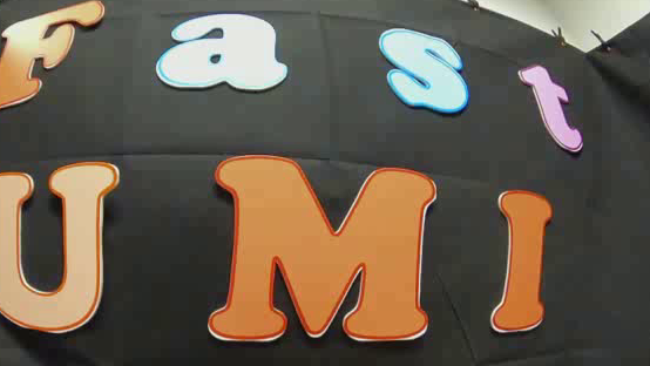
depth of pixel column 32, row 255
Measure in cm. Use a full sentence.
The camera sees pixel column 32, row 255 at a depth of 49.6 cm.

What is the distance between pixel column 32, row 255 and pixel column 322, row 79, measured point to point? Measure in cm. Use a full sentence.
The direct distance between pixel column 32, row 255 and pixel column 322, row 79 works out to 65.5 cm.

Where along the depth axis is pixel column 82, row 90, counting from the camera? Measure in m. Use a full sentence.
The distance from the camera to pixel column 82, row 90 is 0.602 m.

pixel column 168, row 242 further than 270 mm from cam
yes

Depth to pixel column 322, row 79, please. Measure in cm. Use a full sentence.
Along the camera's viewing axis, pixel column 322, row 79 is 71.6 cm out.

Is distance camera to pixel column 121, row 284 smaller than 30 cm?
no

